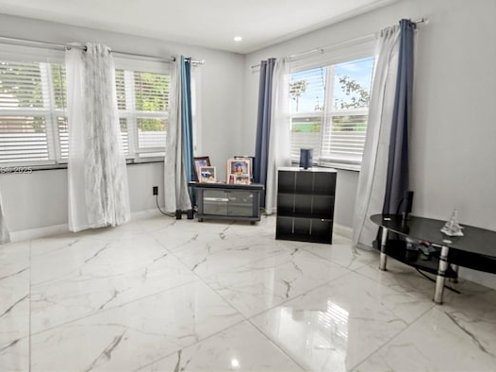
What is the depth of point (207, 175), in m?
3.762
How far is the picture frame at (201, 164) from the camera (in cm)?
384.3
